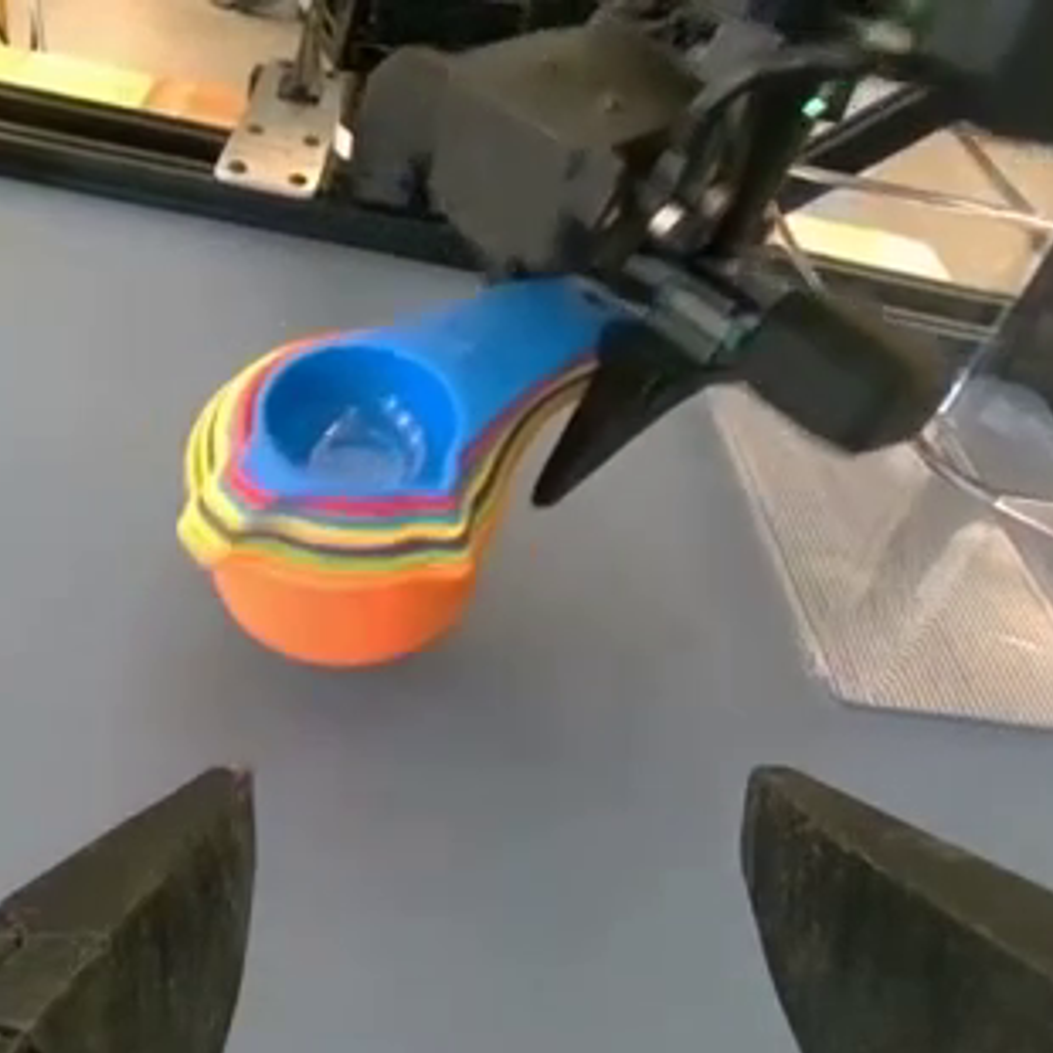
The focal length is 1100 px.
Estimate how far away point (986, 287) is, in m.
0.52
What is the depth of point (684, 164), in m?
0.24
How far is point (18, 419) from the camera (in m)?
0.39
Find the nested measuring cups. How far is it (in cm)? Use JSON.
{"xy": [334, 514], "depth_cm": 26.8}
